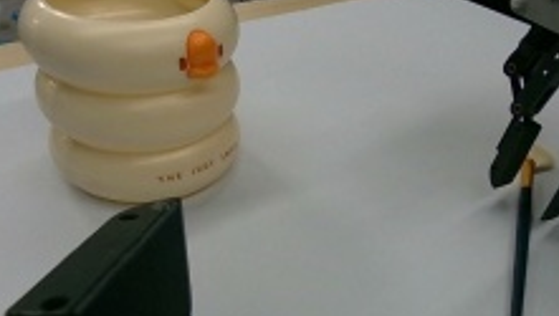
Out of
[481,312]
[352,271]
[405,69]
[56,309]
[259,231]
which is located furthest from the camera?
[405,69]

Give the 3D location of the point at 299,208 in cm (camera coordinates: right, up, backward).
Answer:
(1.2, -2.8, -30.4)

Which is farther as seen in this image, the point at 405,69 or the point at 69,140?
the point at 405,69

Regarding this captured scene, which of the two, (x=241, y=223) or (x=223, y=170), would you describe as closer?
(x=241, y=223)

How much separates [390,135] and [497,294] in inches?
5.85

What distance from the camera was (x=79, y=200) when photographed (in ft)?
1.00

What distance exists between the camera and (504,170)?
29.5 centimetres

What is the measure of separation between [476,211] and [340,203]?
0.08m

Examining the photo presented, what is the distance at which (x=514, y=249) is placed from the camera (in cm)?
28.0

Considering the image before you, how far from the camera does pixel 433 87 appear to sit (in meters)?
0.44

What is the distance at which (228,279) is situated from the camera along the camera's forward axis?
258 mm

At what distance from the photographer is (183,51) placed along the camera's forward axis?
10.11 inches

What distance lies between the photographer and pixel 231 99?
0.30 m

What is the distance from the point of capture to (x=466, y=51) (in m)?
0.51

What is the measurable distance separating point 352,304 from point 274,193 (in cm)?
9.0

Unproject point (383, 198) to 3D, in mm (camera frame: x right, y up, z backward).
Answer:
(61, -24, -313)

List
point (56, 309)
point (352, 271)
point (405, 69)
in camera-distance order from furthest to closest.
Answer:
point (405, 69) → point (352, 271) → point (56, 309)

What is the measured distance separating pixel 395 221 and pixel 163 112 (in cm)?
13.4

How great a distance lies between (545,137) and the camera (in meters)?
0.38

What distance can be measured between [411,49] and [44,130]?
31.5 centimetres

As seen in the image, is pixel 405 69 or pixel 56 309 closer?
pixel 56 309

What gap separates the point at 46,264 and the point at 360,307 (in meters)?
0.15

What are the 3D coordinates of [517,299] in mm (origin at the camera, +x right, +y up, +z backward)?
(112, -67, -243)
